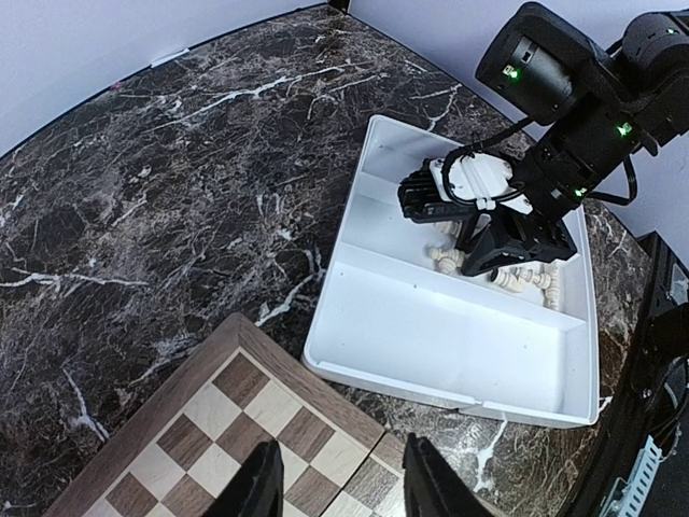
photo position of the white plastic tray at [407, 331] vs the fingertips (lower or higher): Higher.
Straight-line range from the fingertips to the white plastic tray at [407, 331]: 22 cm.
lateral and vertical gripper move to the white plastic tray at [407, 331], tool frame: Right: 6 cm; down: 9 cm.
